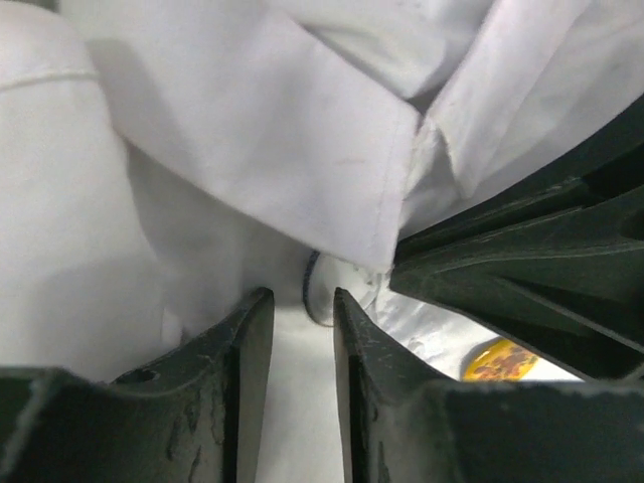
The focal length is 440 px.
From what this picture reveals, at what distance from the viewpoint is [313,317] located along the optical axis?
15.4 cm

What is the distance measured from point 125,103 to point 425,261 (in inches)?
3.88

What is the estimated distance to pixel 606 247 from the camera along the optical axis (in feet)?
0.350

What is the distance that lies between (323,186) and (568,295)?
8.1cm

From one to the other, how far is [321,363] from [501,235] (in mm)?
79

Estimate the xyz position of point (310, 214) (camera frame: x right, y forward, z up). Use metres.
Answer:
(-0.003, 0.114, 0.007)

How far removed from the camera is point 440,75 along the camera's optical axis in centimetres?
14.2

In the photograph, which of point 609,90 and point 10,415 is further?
point 609,90

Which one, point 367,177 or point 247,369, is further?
point 367,177

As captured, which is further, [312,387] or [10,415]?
[312,387]

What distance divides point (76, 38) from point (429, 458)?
0.099 metres

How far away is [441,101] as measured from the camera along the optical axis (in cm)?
12.9

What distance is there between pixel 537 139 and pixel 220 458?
0.171 m

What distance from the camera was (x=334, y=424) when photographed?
168 mm

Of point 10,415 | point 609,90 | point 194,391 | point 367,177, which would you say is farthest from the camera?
point 609,90

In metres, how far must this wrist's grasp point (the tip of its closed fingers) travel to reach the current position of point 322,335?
0.020

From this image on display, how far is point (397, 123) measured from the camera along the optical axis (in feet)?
0.406

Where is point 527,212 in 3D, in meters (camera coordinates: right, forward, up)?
(0.062, 0.131, 0.009)

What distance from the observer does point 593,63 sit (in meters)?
0.182

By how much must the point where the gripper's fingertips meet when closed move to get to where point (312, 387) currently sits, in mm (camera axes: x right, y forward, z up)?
(3, 10, -35)

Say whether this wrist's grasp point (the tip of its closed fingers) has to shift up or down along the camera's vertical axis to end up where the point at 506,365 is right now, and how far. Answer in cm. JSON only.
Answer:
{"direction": "down", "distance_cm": 4.0}

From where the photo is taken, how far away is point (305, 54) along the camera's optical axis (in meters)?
0.108

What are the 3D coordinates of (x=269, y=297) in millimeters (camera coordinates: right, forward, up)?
(-17, 137, -18)

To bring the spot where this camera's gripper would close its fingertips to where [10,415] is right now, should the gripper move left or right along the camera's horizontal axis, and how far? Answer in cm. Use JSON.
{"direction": "left", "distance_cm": 1.7}

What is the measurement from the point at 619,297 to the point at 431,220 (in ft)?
0.222

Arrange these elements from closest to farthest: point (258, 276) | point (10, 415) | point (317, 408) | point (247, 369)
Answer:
point (10, 415), point (247, 369), point (258, 276), point (317, 408)

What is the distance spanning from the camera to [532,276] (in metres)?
0.130
